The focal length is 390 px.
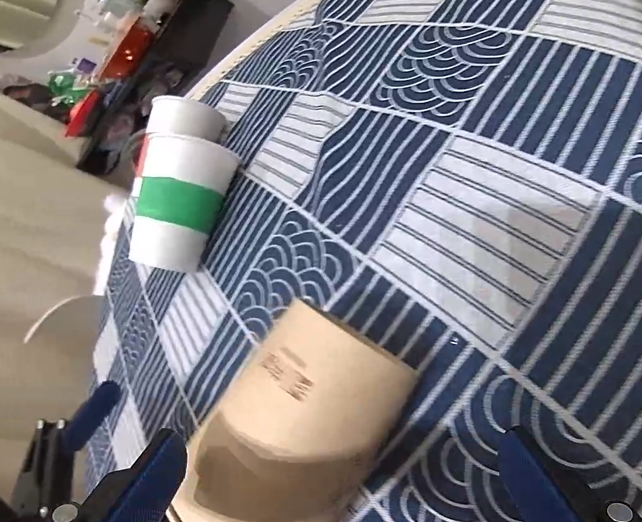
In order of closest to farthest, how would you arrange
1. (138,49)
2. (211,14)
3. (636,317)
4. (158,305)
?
(636,317) < (158,305) < (138,49) < (211,14)

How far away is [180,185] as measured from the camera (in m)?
0.24

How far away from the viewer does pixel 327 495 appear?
0.337ft

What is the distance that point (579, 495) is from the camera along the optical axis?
0.06 meters

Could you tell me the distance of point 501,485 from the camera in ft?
0.33

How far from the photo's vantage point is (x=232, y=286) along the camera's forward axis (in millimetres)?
242

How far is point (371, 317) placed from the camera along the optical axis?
0.16 meters

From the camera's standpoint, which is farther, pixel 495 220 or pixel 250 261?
pixel 250 261

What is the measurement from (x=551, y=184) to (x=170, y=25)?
0.93 m

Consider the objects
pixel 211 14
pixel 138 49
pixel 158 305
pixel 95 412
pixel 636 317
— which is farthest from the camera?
pixel 211 14

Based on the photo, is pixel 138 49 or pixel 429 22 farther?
pixel 138 49

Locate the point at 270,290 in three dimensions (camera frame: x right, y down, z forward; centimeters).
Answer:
(-2.8, 1.6, 21.4)

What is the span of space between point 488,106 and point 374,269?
0.307 ft

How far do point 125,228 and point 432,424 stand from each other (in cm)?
48.4

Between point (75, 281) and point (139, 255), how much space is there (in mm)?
986

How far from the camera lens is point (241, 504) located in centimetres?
9.8

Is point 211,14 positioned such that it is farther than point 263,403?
Yes

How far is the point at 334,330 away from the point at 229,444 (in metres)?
0.05

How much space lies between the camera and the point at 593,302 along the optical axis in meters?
0.10

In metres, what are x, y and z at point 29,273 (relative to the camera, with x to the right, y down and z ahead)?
(-0.856, -0.002, 0.902)

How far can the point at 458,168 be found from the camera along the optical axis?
0.516 ft

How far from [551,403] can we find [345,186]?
144mm

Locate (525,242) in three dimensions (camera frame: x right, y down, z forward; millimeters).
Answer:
(73, -9, 126)
